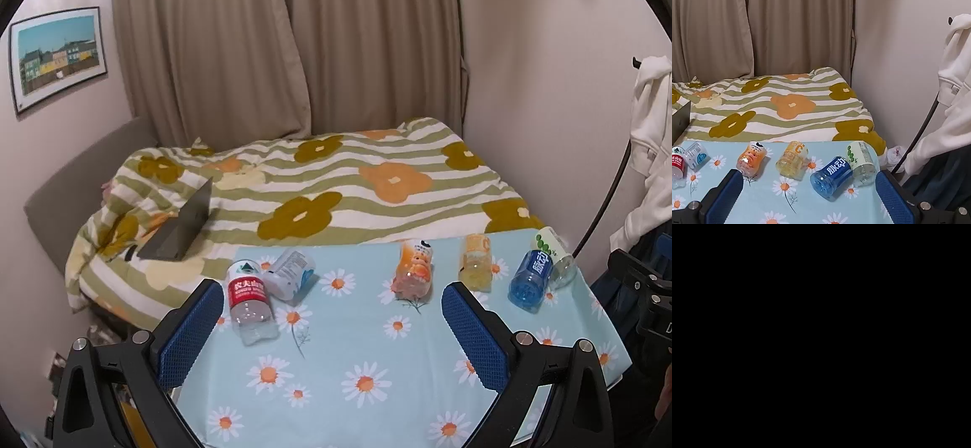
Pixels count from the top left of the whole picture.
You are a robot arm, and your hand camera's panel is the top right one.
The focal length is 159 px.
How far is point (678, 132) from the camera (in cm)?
76.6
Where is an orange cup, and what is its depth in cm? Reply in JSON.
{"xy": [751, 159], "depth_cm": 36.6}
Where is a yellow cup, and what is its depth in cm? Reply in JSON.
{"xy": [793, 161], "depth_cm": 36.7}
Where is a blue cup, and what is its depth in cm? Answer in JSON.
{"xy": [832, 178], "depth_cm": 32.2}
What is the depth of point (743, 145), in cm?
48.1
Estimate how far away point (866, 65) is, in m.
1.17
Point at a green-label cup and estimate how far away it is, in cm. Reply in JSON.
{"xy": [862, 163], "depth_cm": 34.8}
